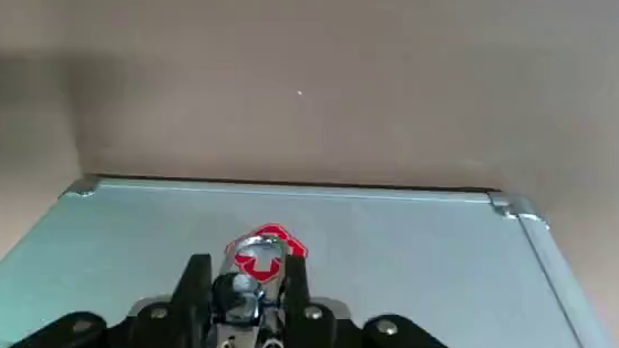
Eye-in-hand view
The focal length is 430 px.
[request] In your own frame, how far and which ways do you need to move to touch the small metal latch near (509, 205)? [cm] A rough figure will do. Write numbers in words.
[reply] Right twelve centimetres; up one centimetre; forward four centimetres
